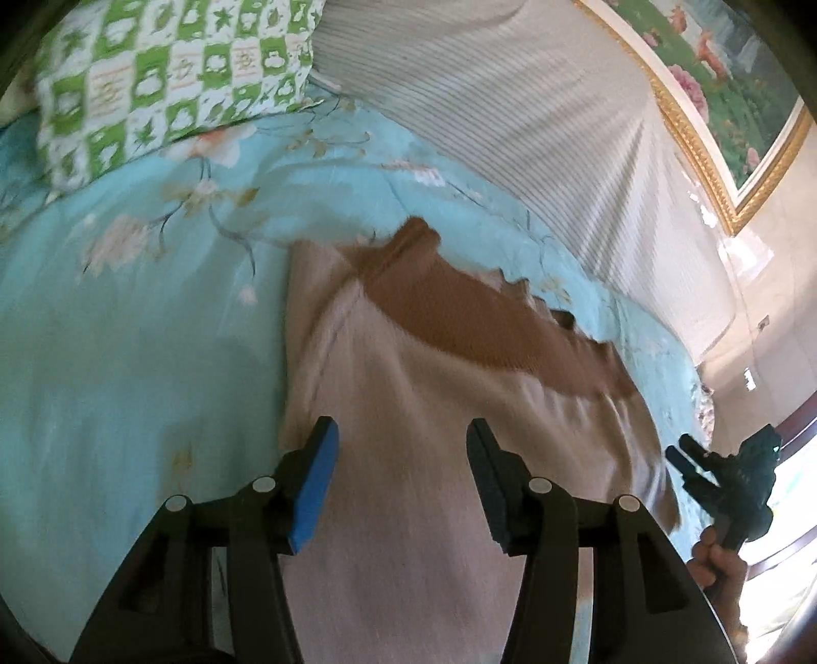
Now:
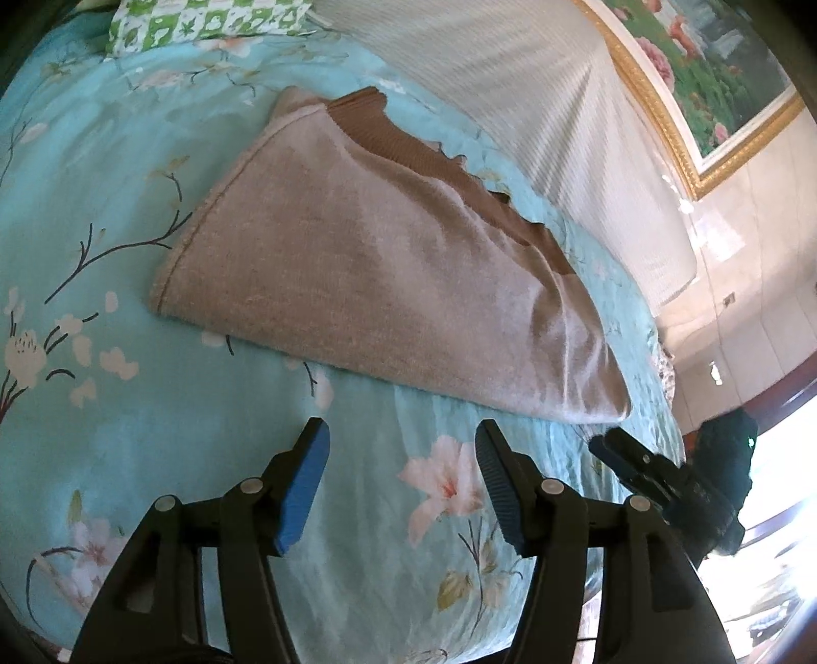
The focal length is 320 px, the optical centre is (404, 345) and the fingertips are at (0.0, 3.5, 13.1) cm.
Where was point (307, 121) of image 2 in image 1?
[346, 337]
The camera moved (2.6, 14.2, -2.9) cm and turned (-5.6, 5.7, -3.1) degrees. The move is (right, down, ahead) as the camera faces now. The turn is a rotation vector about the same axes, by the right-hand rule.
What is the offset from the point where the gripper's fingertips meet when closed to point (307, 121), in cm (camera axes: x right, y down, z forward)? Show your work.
Same point in image 1: (346, 337)
Lens distortion: too large to triangulate
Depth by eye ≈ 18.2 cm
Right of the camera ≈ -7.0 cm
Down from the camera ≈ -16.2 cm
From the fingertips = (right, down, depth) - fingertips = (-7.0, -16.2, 18.2) - (0.0, 3.5, 13.1) = (-7.0, -19.7, 5.1) cm
Between the fingers? no
